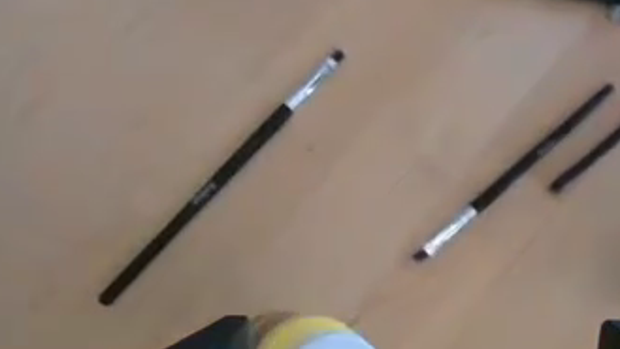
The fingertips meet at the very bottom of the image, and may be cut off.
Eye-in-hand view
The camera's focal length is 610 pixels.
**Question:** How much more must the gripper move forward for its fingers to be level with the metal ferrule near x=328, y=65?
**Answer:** approximately 6.9 inches

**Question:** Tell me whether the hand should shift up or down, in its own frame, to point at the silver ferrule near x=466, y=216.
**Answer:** down

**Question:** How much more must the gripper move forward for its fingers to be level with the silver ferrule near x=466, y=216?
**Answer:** approximately 6.5 inches

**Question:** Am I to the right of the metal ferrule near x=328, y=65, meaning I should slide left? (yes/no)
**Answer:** yes

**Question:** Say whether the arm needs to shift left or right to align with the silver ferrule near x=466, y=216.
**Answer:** right

